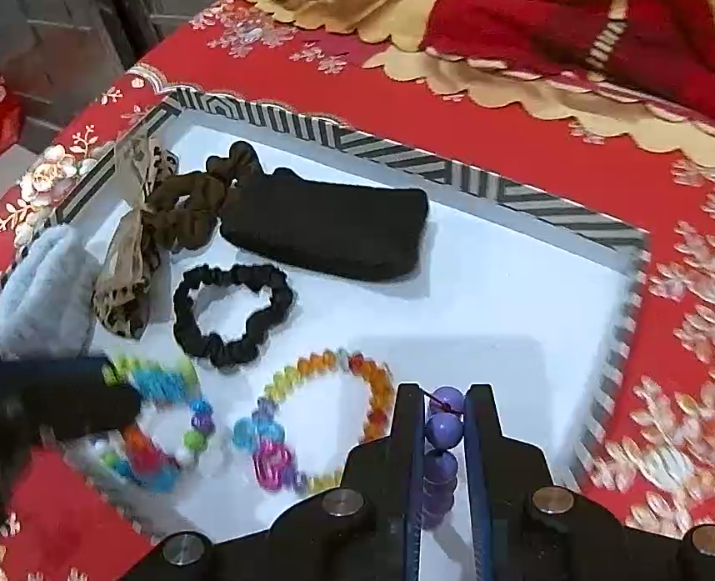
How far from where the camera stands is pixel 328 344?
25.4 centimetres

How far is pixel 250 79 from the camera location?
401 millimetres

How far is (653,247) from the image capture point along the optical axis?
0.255 metres

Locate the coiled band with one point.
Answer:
(170, 384)

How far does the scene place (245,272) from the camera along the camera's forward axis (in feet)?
0.895

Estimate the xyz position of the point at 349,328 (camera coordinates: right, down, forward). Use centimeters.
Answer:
(-0.4, 1.9, 25.7)

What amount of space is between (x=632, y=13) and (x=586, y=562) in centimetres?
42.5

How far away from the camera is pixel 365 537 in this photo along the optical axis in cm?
7.4

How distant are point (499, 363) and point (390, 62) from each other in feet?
0.843

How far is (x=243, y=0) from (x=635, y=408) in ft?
1.709

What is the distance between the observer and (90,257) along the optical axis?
0.292 meters

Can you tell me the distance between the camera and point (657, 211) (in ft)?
0.879

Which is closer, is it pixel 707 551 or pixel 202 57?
pixel 707 551

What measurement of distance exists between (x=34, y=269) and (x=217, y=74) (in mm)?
241

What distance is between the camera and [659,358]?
22.2 centimetres

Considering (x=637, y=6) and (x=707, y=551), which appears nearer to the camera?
(x=707, y=551)

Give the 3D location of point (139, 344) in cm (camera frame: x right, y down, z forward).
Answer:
(-12.4, 3.1, 27.3)
